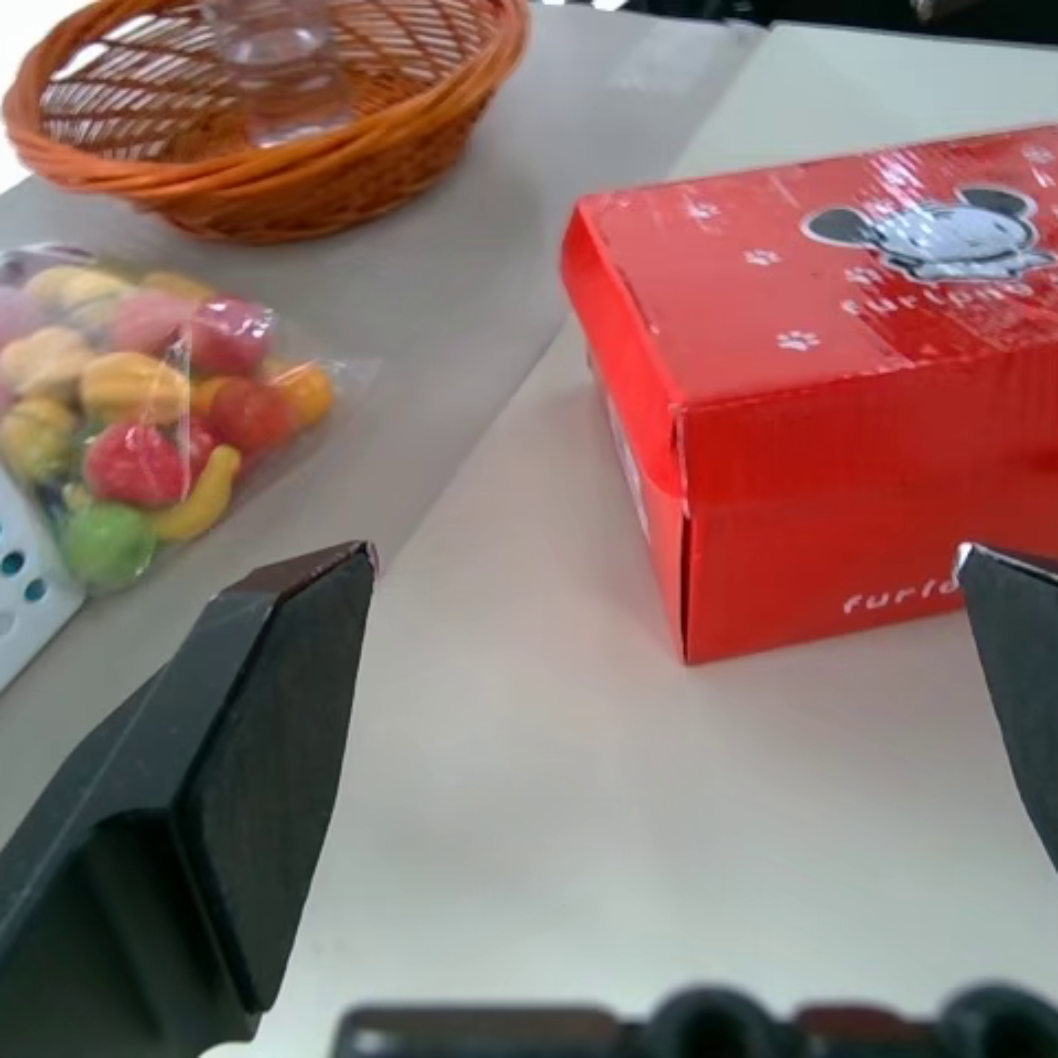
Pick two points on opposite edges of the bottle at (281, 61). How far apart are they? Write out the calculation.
Physical size ≈ 5.5 cm
Opposite edges: (229, 75), (334, 49)
Size in the image = √((334 - 229)² + (75 - 49)²) = 108 px
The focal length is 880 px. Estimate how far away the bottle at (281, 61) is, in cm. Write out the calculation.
Distance from the camera = focal length × physical size / size in the image = 880 × 5.5 / 108 = 44.8 cm
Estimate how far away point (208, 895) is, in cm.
6.2
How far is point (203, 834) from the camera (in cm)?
6.0
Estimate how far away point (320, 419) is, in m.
0.338
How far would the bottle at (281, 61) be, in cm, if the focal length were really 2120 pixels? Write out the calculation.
Distance from the camera = focal length × physical size / size in the image = 2120 × 5.5 / 108 = 108.0 cm
